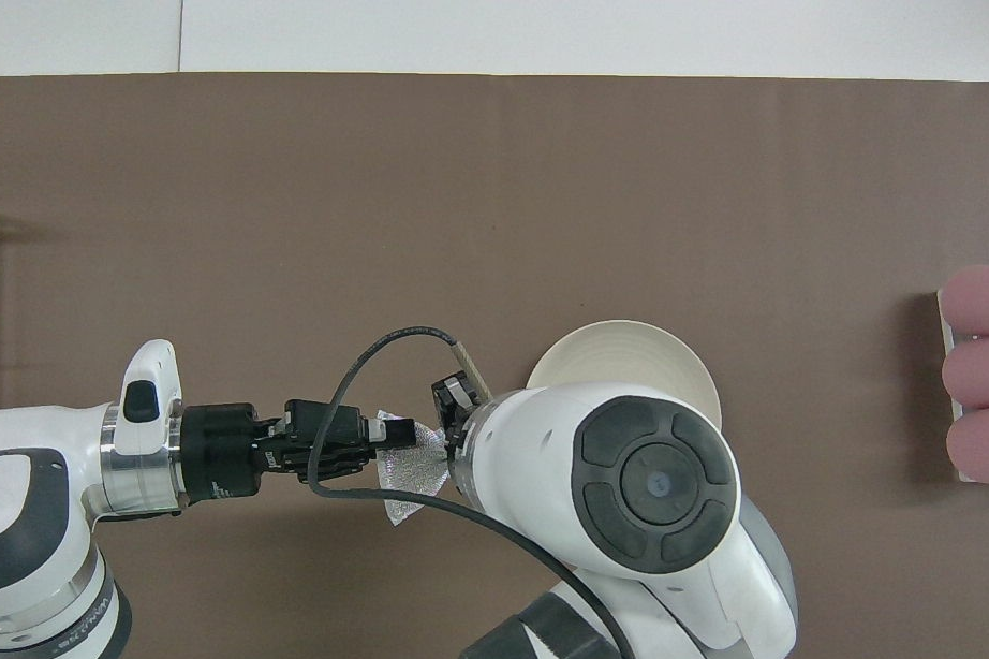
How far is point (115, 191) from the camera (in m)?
0.881
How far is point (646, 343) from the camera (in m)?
0.852
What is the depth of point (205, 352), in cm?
86.1
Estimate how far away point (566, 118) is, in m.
0.892
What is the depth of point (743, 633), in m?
0.326
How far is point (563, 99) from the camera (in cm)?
89.2
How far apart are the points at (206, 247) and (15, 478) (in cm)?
46.1
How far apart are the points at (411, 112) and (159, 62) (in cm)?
31.8
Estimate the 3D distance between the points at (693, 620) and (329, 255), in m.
0.675
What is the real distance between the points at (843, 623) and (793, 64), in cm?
66.6
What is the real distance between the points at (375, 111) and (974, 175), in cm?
72.6
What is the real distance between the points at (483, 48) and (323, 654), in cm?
74.2
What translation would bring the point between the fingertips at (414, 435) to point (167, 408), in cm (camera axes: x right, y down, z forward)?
-17.8, -2.4, -6.0
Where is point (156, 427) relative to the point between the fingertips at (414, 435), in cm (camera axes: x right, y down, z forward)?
-17.9, -1.1, -7.9
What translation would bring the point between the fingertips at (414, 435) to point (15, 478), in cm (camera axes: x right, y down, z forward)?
-24.7, 1.9, -13.1
